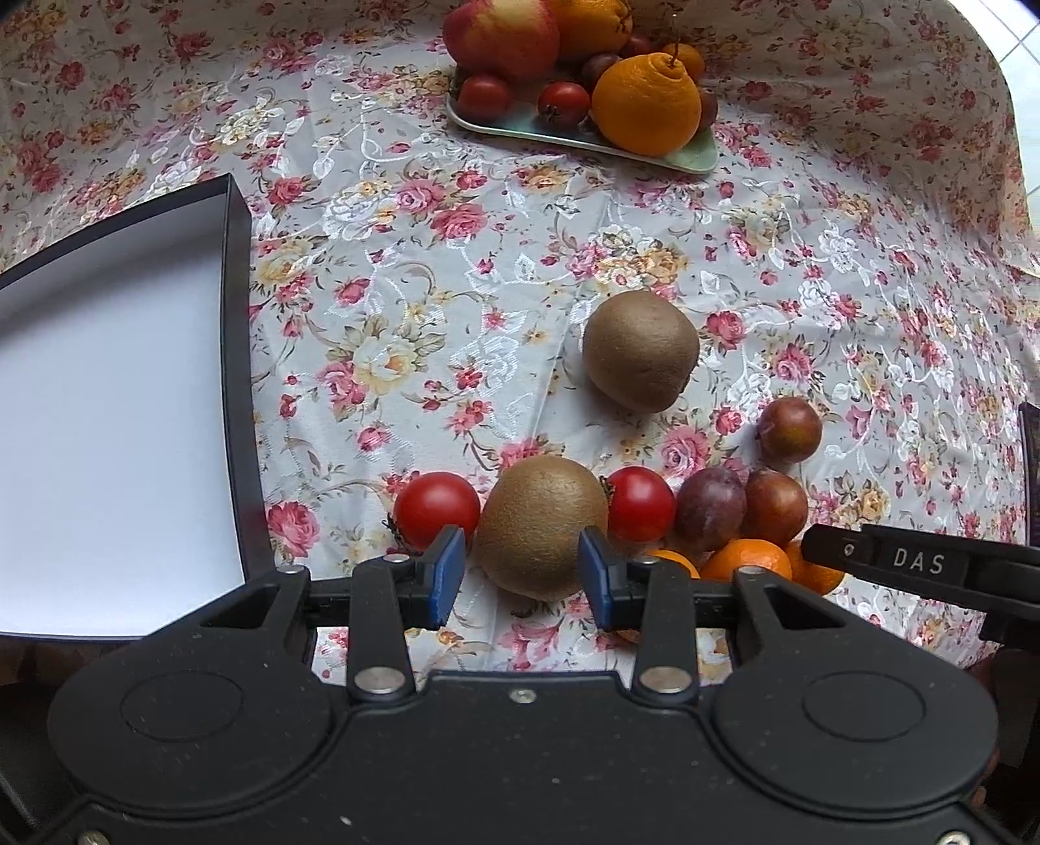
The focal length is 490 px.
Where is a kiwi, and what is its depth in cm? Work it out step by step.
Position in the image: (641, 347)
Opposite edges: (590, 317), (687, 382)
Size in the image = sqrt((687 - 590)^2 + (382 - 317)^2) = 117 px
True size ≈ 5.2 cm
Depth = focal length * true size / size in the image = 490 * 5.2 / 117 = 21.8 cm
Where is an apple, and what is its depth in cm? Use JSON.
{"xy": [511, 39], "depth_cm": 22.1}
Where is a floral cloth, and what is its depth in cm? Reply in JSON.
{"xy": [850, 262], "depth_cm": 29.1}
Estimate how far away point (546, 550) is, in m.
0.176
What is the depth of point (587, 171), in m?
0.266
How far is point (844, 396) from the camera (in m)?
0.259
